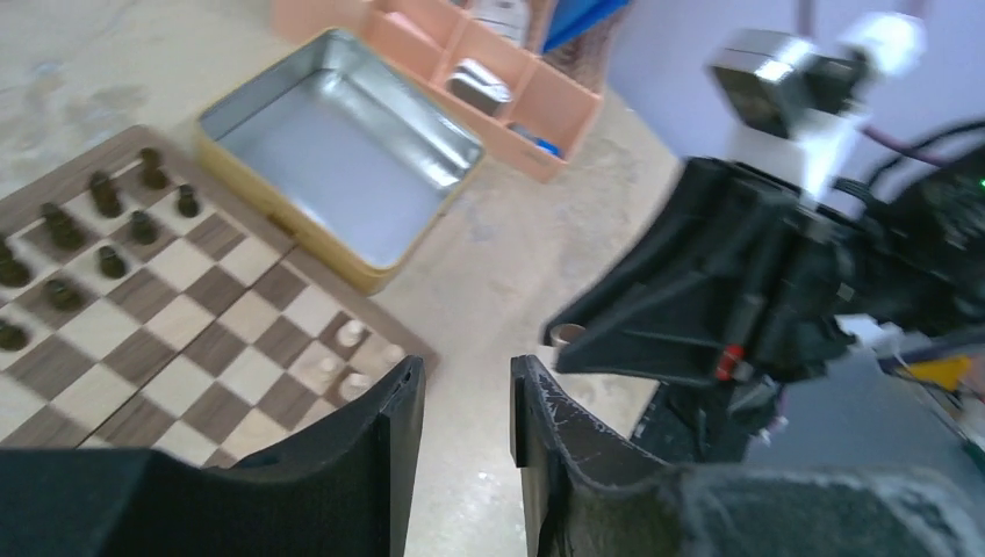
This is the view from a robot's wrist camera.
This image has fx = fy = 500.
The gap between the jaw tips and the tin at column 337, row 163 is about 366 millimeters.
